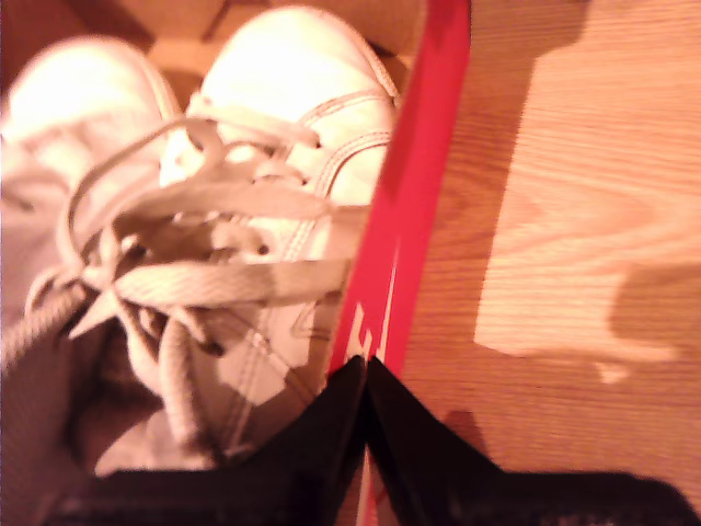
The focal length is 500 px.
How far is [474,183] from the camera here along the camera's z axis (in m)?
0.213

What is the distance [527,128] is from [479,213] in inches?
1.72

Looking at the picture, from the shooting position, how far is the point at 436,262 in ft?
0.673

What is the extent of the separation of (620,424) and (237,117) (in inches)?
6.81

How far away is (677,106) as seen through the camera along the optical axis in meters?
0.199

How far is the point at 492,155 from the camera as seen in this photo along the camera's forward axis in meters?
0.215

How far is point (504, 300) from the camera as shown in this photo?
0.192 meters

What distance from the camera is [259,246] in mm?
161

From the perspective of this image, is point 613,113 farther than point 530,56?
No

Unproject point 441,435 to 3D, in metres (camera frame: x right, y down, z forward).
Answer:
(0.015, 0.031, 0.090)

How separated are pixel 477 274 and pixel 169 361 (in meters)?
0.121

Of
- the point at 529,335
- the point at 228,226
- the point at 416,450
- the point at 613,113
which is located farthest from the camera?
the point at 613,113

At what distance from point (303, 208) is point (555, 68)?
0.138 m

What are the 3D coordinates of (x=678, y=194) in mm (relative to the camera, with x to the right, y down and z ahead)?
(120, -26, 187)

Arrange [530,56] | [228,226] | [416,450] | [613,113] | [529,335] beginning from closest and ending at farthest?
[416,450] < [228,226] < [529,335] < [613,113] < [530,56]

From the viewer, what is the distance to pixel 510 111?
0.723ft

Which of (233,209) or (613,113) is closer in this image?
(233,209)

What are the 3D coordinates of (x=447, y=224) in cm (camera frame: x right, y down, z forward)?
(3.8, -1.6, 21.0)

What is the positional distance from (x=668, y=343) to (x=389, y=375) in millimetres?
112

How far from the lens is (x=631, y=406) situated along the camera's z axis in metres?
0.167

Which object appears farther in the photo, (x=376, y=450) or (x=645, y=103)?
(x=645, y=103)

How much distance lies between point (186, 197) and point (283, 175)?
0.034 m

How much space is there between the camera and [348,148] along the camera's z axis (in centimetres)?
17.8
